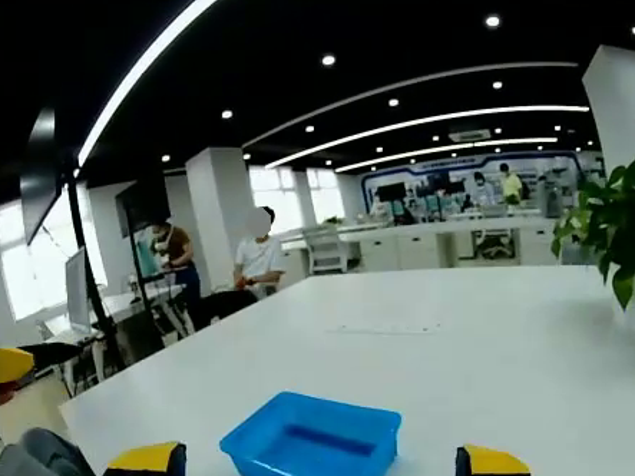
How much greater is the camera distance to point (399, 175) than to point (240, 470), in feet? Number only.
18.5

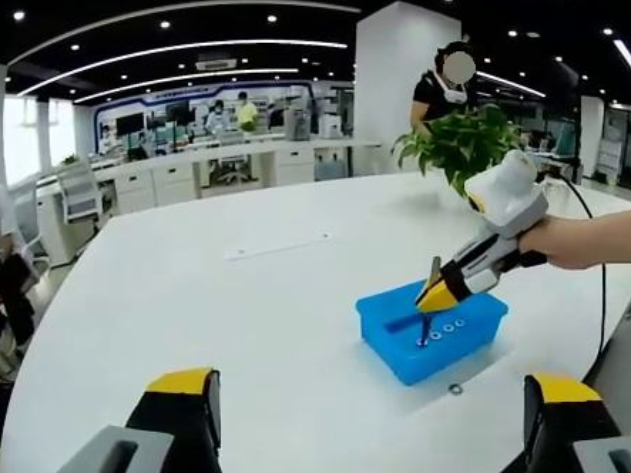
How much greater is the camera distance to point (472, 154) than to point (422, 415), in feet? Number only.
1.5

